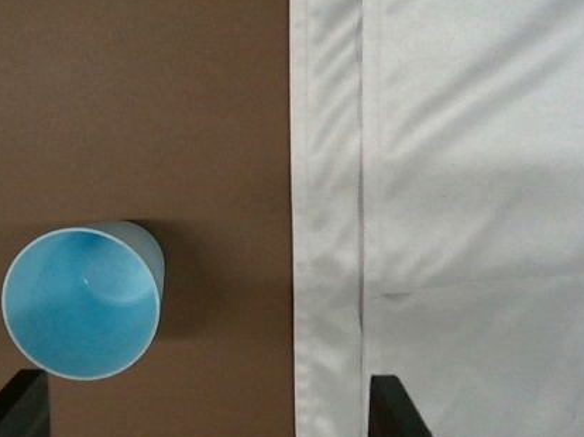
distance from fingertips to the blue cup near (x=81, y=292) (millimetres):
196
